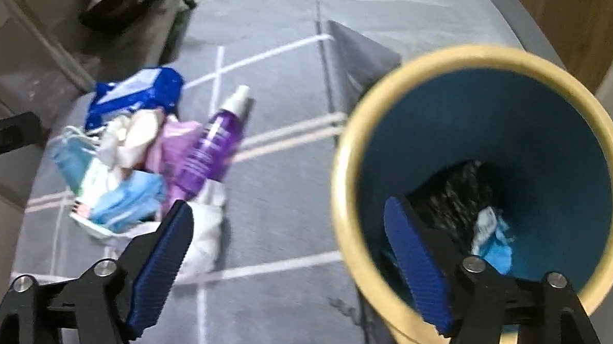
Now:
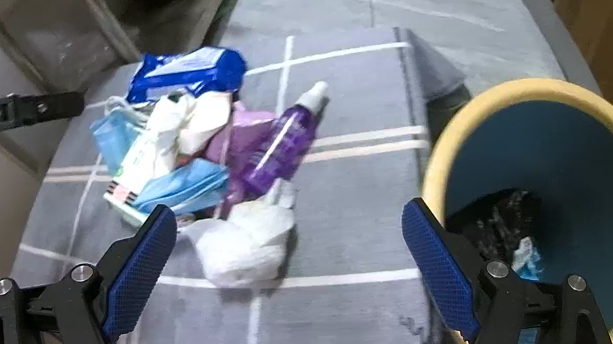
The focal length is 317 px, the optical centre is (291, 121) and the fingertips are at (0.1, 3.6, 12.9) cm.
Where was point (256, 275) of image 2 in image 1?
[194, 269]
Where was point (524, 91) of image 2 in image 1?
[442, 63]
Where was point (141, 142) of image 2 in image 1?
[96, 163]
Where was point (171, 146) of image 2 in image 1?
[112, 163]
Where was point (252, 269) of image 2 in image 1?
[190, 264]
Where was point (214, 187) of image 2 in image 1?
[152, 194]
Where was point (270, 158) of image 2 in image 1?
[199, 162]
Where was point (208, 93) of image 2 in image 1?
[140, 112]
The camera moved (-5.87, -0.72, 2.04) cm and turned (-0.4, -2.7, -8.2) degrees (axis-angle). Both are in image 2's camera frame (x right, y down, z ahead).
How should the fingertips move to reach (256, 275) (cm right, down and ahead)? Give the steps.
Same point in image 1: (194, 269)
Lens distortion: too large to triangulate
Depth by eye ≈ 21.0 cm
Right of the camera ≈ -2.6 cm
Down from the camera ≈ 11.3 cm
From the fingertips = (right, down, depth) - fingertips = (-2.6, 11.3, 21.0) - (0.1, 3.6, 12.9) = (-2.7, 7.7, 8.1) cm
Between the fingers? no
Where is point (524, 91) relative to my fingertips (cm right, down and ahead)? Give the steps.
Same point in image 1: (442, 63)
Lens distortion: too large to triangulate
Depth by eye ≈ 23.0 cm
Right of the camera ≈ 21.1 cm
Down from the camera ≈ -2.7 cm
From the fingertips = (right, down, depth) - fingertips = (21.1, -2.7, 23.0) - (0.1, 3.6, 12.9) = (21.0, -6.3, 10.1) cm
Between the fingers? no
